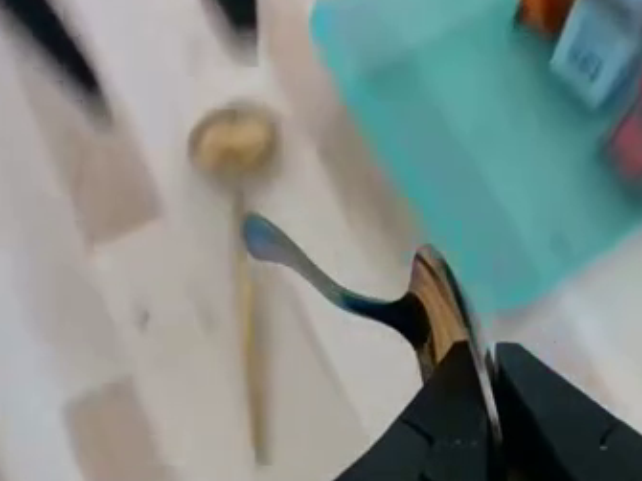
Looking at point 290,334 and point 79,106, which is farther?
point 79,106

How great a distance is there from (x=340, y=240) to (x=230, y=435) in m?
0.119

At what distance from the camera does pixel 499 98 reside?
0.372 m

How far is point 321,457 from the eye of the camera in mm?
323

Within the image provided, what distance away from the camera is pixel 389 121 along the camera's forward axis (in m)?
0.376

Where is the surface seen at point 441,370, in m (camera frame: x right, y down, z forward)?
(0.018, 0.019, 0.090)

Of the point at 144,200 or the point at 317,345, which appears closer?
the point at 317,345

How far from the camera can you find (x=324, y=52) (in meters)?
0.359

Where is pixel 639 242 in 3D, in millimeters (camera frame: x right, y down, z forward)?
(184, 1, 337)

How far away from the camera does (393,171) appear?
36.7 centimetres

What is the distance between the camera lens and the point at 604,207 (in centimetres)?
34.4

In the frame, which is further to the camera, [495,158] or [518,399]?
[495,158]

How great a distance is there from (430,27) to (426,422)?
350 millimetres

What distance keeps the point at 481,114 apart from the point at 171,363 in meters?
0.226

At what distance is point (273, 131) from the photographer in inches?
15.09

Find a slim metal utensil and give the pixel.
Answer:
(315, 274)

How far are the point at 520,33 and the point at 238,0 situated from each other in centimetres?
26.2

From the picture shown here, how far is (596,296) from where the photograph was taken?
1.084ft
